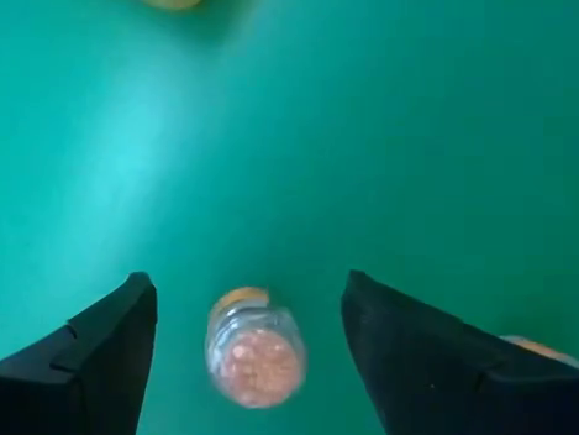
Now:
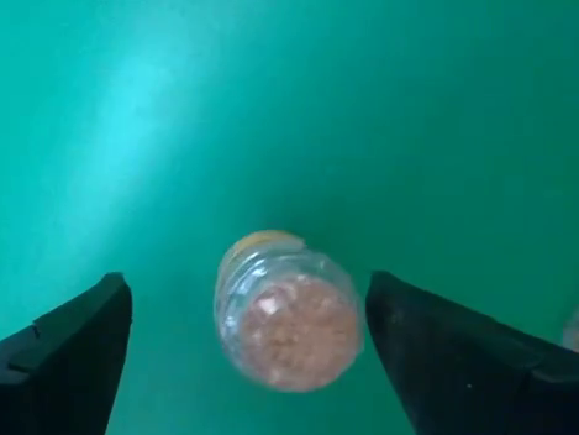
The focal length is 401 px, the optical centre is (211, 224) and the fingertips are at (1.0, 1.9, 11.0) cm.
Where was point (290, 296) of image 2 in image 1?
[253, 343]
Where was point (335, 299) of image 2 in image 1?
[283, 346]
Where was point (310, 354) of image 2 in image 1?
[267, 382]
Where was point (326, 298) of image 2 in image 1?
[277, 345]
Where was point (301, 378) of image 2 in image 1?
[262, 399]
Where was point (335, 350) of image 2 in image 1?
[283, 380]
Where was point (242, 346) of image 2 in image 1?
[223, 377]
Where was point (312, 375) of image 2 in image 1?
[269, 396]
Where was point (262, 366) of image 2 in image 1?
[236, 390]
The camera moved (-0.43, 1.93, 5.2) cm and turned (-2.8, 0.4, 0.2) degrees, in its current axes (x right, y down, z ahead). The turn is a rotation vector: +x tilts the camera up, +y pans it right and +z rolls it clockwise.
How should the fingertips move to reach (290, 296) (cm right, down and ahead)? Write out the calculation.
In image 1: (253, 343)
Lens distortion: small
With the camera's turn undone = (253, 343) rotated by (2.8, -0.4, -0.2) degrees = (250, 322)
Shift in x = 250 - 290 = -40 px
Pixels from centre = 250 - 211 = 39 px
Depth = (focal length * move right - pixels from centre * move ahead) / shift = (401 * (-0.43) - 39 * 5.2) / (-40) = (-172.43 - 202.8) / (-40) = -375.23 / (-40) = 9.4 cm
Right of the camera = (x - centre x) * depth / focal length = (290 - 211) * 9.4 / 401 = 1.9 cm
Down from the camera = (y - centre y) * depth / focal length = (296 - 224) * 9.4 / 401 = 1.7 cm
Offset = (right, down, depth) - fingertips = (1.9, 1.7, 9.4) - (1.0, 1.9, 11.0) = (0.9, -0.2, -1.6) cm
Between the fingers? yes
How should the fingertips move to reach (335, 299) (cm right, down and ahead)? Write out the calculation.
In image 1: (283, 346)
Lens distortion: small
With the camera's turn undone = (283, 346) rotated by (2.8, -0.4, -0.2) degrees = (280, 325)
Shift in x = 280 - 335 = -55 px
Pixels from centre = 280 - 211 = 69 px
Depth = (focal length * move right - pixels from centre * move ahead) / shift = (401 * (-0.43) - 69 * 5.2) / (-55) = (-172.43 - 358.8) / (-55) = -531.23 / (-55) = 9.7 cm
Right of the camera = (x - centre x) * depth / focal length = (335 - 211) * 9.7 / 401 = 3.0 cm
Down from the camera = (y - centre y) * depth / focal length = (299 - 224) * 9.7 / 401 = 1.8 cm
Offset = (right, down, depth) - fingertips = (3.0, 1.8, 9.7) - (1.0, 1.9, 11.0) = (2.0, -0.1, -1.3) cm
Between the fingers? yes
